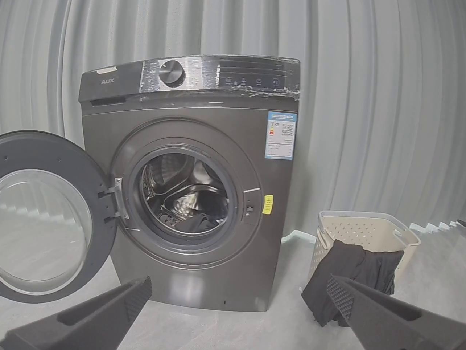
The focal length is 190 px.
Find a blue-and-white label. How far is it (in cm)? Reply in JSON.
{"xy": [280, 123], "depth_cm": 41.9}
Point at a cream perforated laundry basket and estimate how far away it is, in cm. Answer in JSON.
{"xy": [377, 232], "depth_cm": 73.2}
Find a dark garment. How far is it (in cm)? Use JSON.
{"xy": [365, 267], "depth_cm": 48.1}
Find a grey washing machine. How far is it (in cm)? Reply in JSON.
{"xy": [176, 187], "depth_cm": 81.6}
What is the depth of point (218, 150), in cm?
45.6
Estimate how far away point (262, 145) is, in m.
0.437
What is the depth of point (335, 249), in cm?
53.0
